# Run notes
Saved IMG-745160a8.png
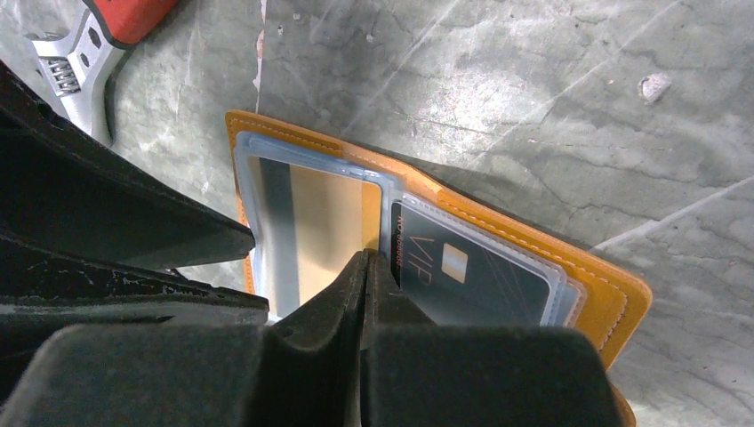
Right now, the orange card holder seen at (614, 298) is 8.2 cm from the gripper tips.
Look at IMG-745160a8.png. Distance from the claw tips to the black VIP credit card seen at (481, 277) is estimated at 5.0 cm.
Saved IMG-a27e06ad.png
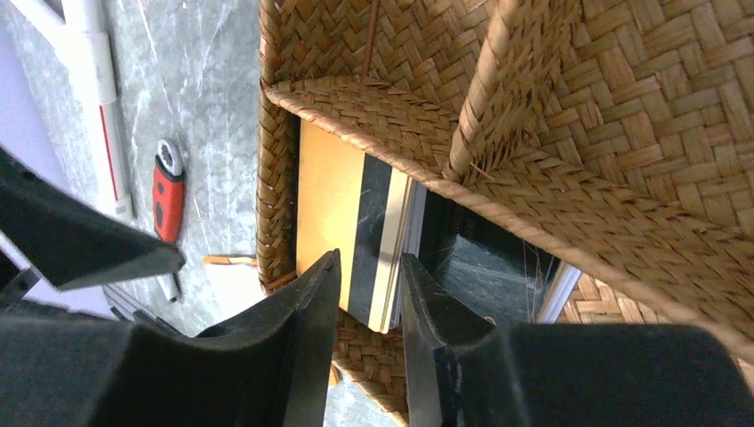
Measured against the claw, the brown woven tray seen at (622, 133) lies right.
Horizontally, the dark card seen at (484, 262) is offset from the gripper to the right.
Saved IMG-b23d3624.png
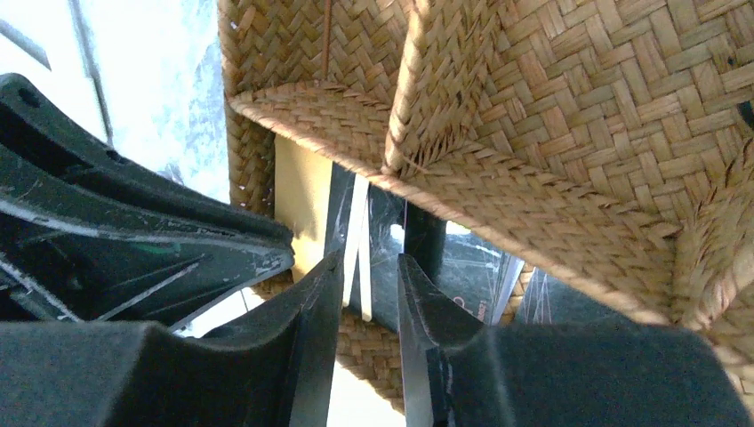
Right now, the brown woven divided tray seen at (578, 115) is 9.2 cm from the gripper tips.
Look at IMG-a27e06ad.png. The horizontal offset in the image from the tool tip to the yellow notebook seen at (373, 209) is 0.2 cm to the right.
